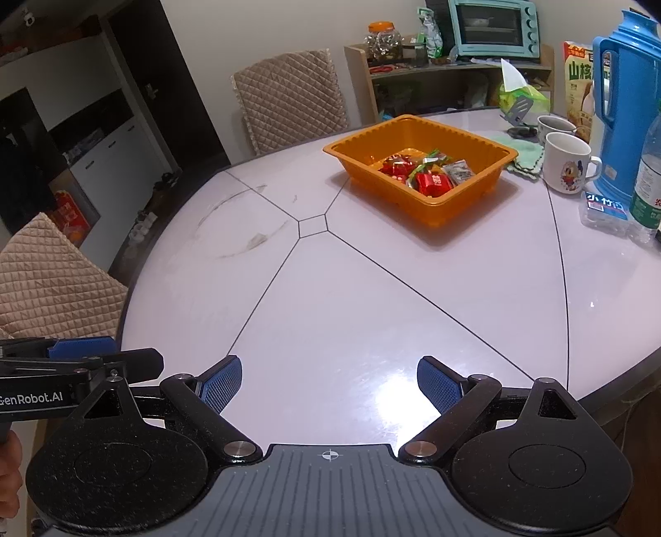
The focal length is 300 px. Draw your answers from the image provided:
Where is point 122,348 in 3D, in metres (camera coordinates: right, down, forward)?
(-0.343, 0.104, 0.421)

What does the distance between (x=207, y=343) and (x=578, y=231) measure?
555mm

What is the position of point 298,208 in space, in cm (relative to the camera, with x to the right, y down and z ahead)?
(-5.6, -13.5, 53.1)

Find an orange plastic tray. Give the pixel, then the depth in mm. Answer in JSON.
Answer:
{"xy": [417, 125], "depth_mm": 543}

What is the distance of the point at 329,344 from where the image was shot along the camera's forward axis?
1.115ft

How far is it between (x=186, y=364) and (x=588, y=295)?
0.521 metres

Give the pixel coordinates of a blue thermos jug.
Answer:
(623, 103)

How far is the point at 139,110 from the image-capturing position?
91.41 inches

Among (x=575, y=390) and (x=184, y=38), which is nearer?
(x=575, y=390)

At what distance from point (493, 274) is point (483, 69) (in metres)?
1.245

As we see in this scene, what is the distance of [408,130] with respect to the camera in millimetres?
564

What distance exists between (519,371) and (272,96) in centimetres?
131.3

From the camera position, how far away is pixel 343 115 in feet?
3.902

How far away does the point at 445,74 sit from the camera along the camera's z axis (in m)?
1.243

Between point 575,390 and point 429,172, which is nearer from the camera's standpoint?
point 575,390

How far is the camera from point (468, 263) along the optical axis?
1.193ft

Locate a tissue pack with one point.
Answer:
[603,208]

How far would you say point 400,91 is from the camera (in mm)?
1306

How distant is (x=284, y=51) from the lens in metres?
1.149

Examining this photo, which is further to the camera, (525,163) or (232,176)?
(232,176)
